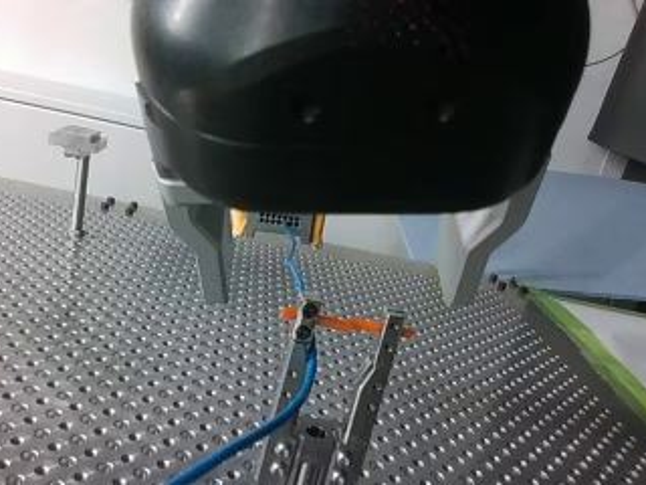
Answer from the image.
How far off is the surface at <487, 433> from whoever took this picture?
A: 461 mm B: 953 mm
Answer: A: 461 mm
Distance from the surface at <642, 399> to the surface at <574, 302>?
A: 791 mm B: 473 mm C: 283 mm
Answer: C: 283 mm
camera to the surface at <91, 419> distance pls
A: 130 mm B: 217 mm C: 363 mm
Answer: C: 363 mm
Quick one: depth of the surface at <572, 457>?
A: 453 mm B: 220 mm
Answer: A: 453 mm
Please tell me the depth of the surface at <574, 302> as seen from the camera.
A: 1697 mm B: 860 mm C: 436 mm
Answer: B: 860 mm
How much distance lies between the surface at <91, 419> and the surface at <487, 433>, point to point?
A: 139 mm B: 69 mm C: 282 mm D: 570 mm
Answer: C: 282 mm
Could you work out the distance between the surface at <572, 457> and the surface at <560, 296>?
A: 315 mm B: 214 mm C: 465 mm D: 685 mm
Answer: C: 465 mm
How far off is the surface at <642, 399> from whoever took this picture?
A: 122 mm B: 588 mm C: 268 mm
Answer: B: 588 mm
